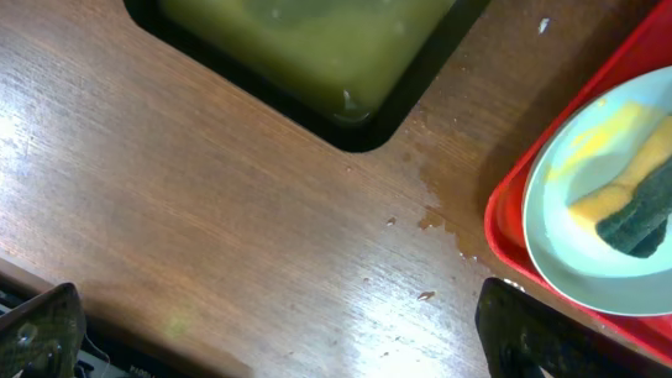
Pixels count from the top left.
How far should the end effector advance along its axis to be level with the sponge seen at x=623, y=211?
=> The sponge seen at x=623, y=211: 16.9 cm.
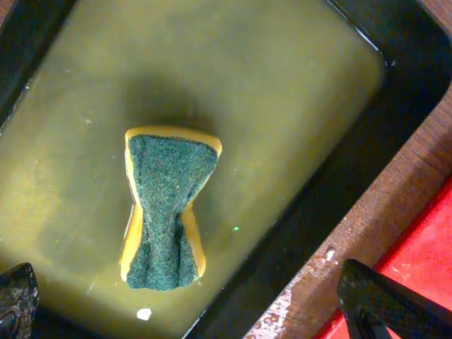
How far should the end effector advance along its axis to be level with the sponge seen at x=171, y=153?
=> The sponge seen at x=171, y=153: 7.8 cm.
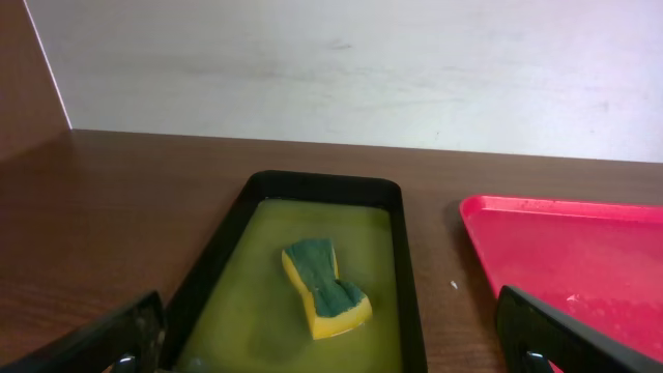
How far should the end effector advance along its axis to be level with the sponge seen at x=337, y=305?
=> The sponge seen at x=337, y=305: 13.3 cm.
